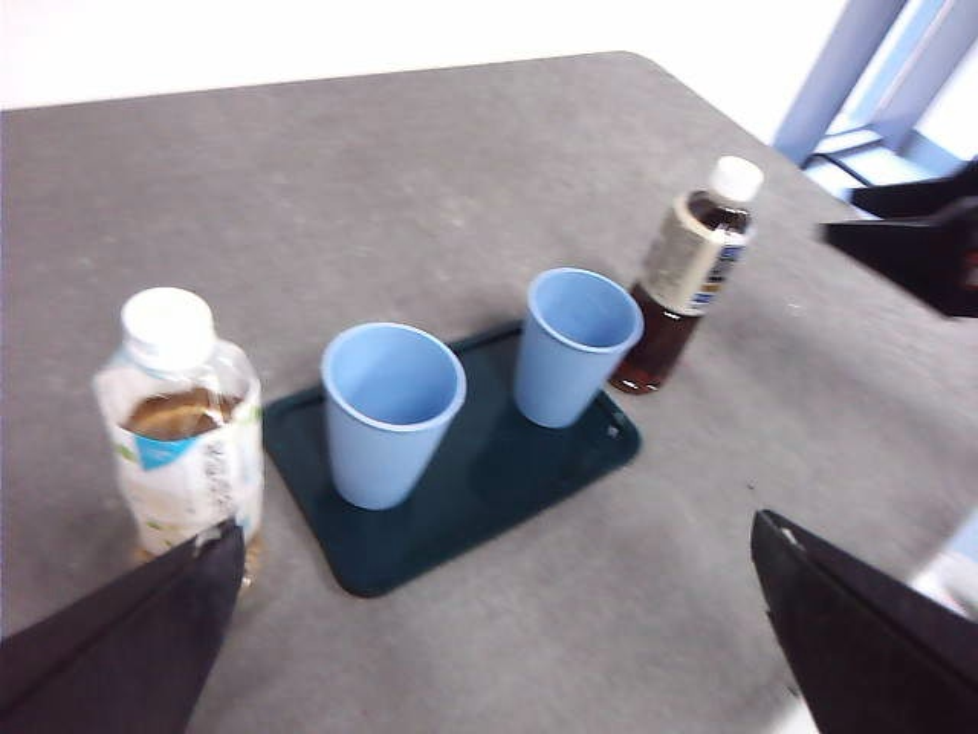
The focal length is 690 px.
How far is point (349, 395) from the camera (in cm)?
44.2
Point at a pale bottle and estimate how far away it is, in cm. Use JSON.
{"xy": [179, 422], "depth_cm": 29.1}
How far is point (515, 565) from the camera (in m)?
0.476
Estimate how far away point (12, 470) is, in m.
0.432
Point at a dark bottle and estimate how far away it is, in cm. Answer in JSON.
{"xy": [689, 269], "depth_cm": 52.3}
